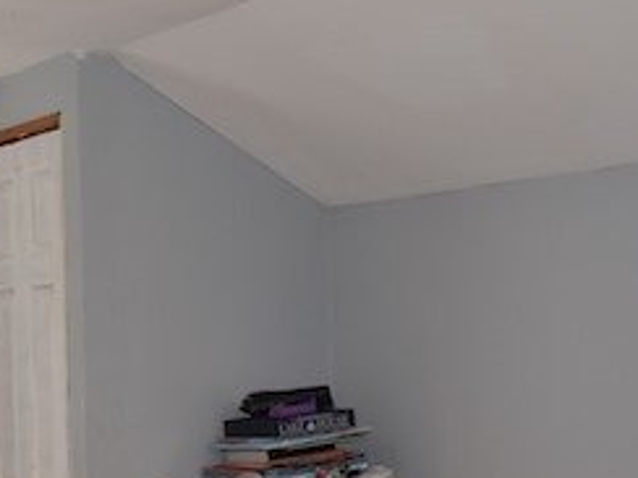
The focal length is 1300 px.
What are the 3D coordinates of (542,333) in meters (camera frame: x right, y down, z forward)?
(0.59, 0.26, 3.56)

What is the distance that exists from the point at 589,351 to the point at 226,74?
124 centimetres

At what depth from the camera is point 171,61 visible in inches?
146

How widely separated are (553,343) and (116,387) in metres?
1.22

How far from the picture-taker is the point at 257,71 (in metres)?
3.64

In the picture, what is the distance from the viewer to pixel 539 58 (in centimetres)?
315

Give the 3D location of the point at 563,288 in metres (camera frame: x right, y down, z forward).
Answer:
(0.64, 0.14, 3.51)

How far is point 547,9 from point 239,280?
141 centimetres

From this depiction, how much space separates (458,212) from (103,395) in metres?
1.15

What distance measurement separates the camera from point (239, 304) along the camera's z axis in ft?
13.1

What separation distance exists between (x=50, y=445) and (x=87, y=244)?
0.64 m

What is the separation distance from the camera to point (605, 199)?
3.44 metres

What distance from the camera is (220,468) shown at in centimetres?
374

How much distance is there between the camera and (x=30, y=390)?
392cm

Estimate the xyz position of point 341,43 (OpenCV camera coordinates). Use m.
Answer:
(0.05, -0.49, 3.38)

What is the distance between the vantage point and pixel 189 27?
3.54 m

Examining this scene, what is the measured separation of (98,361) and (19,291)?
49 centimetres

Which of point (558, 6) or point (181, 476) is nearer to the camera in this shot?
point (558, 6)

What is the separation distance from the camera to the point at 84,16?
338cm

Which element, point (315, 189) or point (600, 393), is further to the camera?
point (315, 189)
